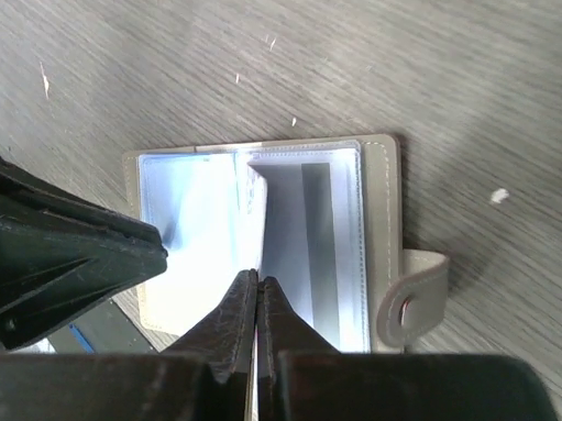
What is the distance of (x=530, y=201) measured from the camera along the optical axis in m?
0.131

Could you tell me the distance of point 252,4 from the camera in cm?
17.6

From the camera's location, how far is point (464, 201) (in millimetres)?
142

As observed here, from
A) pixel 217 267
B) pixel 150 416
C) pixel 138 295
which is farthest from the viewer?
pixel 138 295

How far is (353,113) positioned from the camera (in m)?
0.159

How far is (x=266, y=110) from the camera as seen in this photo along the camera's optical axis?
181 mm

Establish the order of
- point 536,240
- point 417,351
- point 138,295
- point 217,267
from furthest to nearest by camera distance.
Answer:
point 138,295 > point 217,267 > point 417,351 > point 536,240

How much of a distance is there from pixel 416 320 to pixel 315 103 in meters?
0.088

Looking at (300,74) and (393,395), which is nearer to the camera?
(393,395)

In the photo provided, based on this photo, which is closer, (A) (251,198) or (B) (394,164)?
(B) (394,164)

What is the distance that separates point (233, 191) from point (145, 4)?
0.343ft

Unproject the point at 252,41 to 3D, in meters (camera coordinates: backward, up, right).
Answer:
(-0.179, 0.069, -0.012)

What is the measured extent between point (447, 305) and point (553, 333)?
0.105 ft

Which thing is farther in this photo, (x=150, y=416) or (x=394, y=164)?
(x=394, y=164)

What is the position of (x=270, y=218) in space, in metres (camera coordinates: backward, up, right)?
(-0.178, -0.003, -0.005)

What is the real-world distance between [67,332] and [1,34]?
8.84 inches

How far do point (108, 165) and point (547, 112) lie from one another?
0.725ft

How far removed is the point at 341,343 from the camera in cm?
16.9

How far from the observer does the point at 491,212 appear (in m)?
0.138

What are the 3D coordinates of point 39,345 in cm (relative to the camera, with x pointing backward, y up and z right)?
(-36.7, -12.0, -21.5)

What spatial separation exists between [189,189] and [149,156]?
36 millimetres

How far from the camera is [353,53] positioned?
0.509ft

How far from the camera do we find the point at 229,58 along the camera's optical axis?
0.616ft
